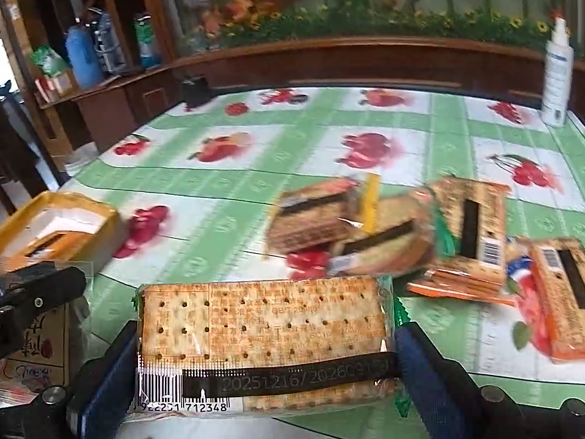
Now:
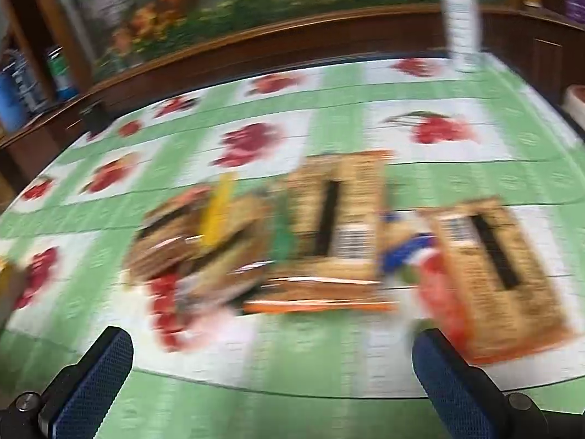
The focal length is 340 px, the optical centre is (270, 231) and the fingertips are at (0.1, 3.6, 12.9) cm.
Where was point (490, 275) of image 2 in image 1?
[572, 296]
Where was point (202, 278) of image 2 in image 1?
[358, 259]
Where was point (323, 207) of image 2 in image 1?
[463, 220]
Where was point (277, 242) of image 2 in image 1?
[443, 241]
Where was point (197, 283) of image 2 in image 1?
[354, 262]
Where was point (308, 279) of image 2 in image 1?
[463, 274]
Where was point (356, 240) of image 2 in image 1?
[493, 250]
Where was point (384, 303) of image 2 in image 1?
[506, 303]
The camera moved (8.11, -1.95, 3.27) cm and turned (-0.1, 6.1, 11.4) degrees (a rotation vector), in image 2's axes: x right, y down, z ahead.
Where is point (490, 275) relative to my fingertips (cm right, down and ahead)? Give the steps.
Match in image 1: (572, 296)
Lens distortion: too large to triangulate
Estimated depth: about 15.4 cm
Right of the camera: about 11.8 cm
Down from the camera: about 2.4 cm
From the fingertips = (right, down, depth) - fingertips = (11.8, 2.4, 15.4) - (0.1, 3.6, 12.9) = (11.7, -1.2, 2.5) cm
Between the fingers? no
